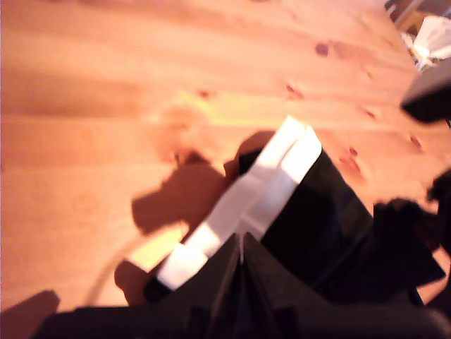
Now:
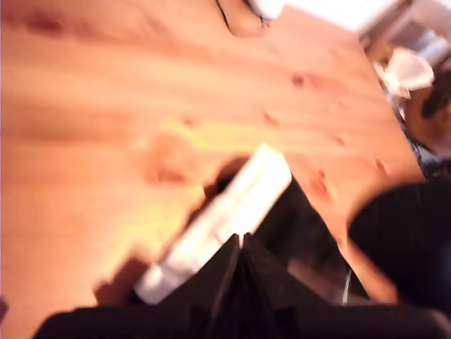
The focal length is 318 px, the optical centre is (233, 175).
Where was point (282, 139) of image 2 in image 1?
[307, 112]
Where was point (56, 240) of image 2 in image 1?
[65, 223]
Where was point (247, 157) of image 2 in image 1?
[271, 131]
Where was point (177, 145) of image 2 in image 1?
[194, 120]
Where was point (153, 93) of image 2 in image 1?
[166, 63]
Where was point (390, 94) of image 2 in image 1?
[421, 64]
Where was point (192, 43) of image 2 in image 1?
[207, 9]
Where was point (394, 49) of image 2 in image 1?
[424, 18]
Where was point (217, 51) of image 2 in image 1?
[234, 17]
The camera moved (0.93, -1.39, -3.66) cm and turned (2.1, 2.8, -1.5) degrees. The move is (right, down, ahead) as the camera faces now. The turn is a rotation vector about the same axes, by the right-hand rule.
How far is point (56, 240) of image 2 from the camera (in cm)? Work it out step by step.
Match in image 1: (65, 223)
Lens distortion: small
Corrected for the turn = (65, 223) rotated by (-2.1, -2.8, 1.5) degrees = (42, 232)
Parallax in x = 42 - 56 = -14 px
Pixels from centre = 42 - 233 = -191 px
Depth = (focal length × move right - pixels from centre × move ahead) / parallax = (318 × 0.93 - (-191) × (-3.66)) / (-14) = (295.74 - 699.06) / (-14) = -403.32 / (-14) = 28.8 cm
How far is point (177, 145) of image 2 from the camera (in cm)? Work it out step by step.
Match in image 1: (194, 120)
Lens distortion: small
Corrected for the turn = (194, 120) rotated by (-2.1, -2.8, 1.5) degrees = (180, 130)
Parallax in y = 130 - 145 = -15 px
Pixels from centre = 130 - 175 = -45 px
Depth = (focal length × move down - pixels from centre × move ahead) / parallax = (318 × (-1.39) - (-45) × (-3.66)) / (-15) = (-442.02 - 164.7) / (-15) = -606.72 / (-15) = 40.4 cm
